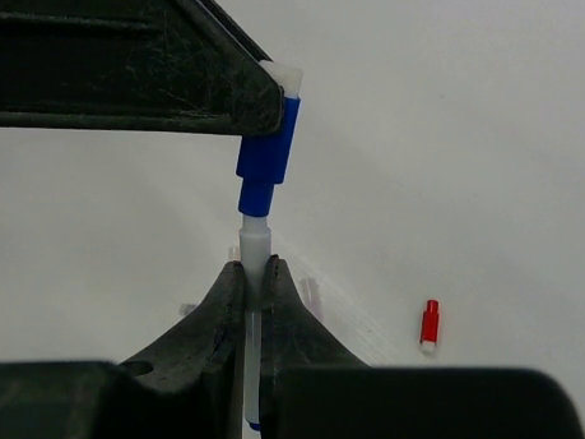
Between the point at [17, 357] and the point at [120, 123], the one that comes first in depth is the point at [120, 123].
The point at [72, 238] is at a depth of 49.5 centimetres.
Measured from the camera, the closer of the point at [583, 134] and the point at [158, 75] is the point at [158, 75].
